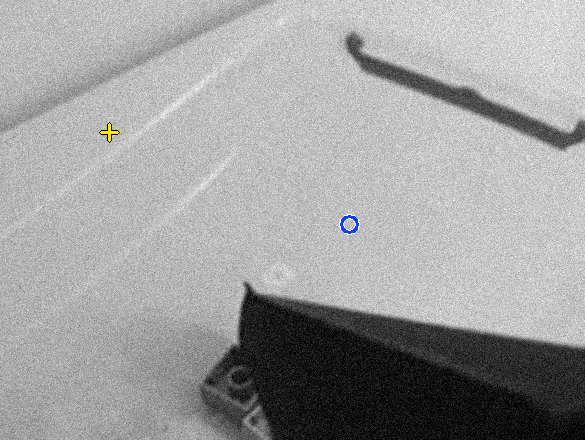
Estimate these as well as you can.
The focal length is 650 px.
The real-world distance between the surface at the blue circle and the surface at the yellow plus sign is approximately 24.3 centimetres.
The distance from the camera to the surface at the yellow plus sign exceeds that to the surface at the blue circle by 14.2 centimetres.
